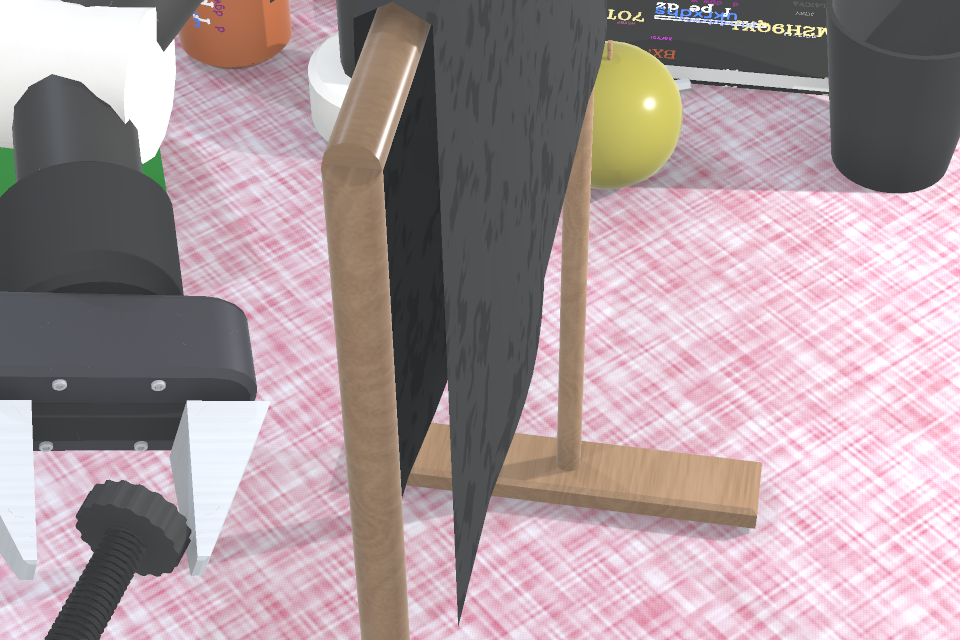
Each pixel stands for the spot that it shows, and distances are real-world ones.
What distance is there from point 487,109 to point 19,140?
38.3 cm

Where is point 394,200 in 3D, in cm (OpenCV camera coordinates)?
(-1.8, -2.5, 41.2)

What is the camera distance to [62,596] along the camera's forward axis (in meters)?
0.791

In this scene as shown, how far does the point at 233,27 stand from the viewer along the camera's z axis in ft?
3.352

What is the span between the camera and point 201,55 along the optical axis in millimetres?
1039

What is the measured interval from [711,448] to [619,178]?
6.30 inches

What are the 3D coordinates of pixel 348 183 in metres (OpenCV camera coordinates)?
(-0.021, -0.022, 0.317)

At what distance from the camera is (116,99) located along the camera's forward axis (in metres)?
0.750

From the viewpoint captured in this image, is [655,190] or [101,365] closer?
[101,365]

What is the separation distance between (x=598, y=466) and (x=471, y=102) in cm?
44.9

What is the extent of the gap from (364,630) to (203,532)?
0.278 m

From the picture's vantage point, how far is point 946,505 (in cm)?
82.1

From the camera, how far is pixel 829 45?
93.6 centimetres

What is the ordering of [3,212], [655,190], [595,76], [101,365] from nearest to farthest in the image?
[595,76] → [101,365] → [3,212] → [655,190]

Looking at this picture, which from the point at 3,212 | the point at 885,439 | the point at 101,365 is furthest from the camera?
the point at 885,439

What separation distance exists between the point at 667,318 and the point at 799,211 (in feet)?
0.335

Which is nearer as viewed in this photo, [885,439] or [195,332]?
[195,332]

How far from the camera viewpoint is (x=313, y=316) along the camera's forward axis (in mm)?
908

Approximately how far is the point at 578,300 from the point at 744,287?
0.611 ft

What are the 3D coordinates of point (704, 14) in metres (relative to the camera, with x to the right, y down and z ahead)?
(0.121, -0.165, 1.059)

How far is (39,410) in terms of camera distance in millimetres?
679

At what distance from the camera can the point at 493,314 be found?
0.453m

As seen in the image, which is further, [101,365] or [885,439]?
[885,439]
